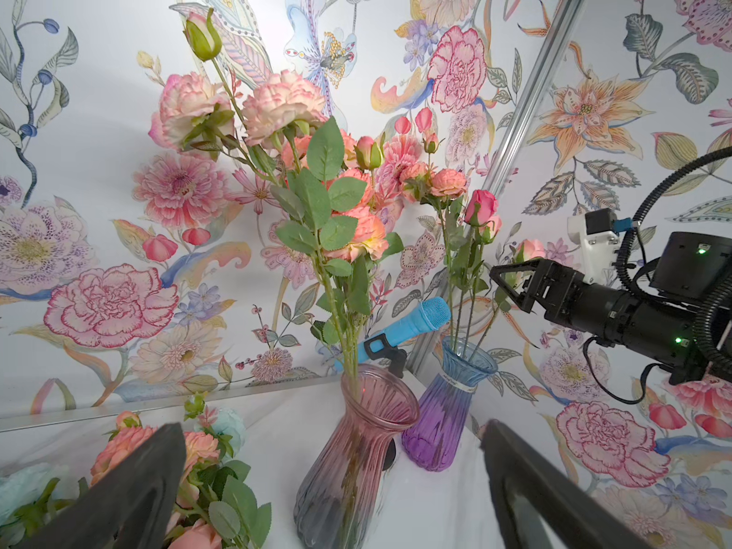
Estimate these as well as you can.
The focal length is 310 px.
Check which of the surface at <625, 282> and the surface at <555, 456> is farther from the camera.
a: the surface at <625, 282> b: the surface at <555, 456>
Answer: b
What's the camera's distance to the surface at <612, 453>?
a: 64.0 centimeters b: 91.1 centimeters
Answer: a
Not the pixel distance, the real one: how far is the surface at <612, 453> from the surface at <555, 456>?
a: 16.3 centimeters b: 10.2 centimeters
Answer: b
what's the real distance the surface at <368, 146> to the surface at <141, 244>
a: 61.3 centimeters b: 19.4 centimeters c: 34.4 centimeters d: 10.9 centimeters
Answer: c
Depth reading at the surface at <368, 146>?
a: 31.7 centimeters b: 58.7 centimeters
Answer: a
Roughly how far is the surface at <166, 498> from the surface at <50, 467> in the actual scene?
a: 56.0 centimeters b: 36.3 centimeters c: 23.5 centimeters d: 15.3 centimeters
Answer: b
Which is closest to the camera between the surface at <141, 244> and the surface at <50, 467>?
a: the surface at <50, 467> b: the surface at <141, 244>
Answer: a
